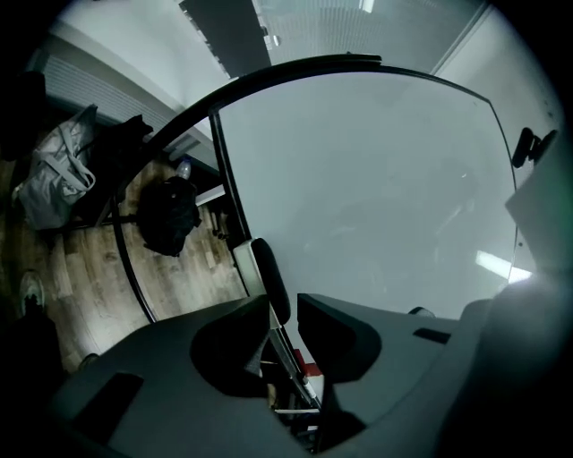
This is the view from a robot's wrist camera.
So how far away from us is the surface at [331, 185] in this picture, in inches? Roughly 6.2 inches from the viewpoint.
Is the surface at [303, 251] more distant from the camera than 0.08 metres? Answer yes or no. yes
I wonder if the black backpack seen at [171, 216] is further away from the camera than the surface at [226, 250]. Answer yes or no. no
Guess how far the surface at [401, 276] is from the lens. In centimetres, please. That's 15.5 centimetres.
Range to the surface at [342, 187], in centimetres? Approximately 15.6 centimetres.
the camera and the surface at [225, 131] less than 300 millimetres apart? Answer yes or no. yes
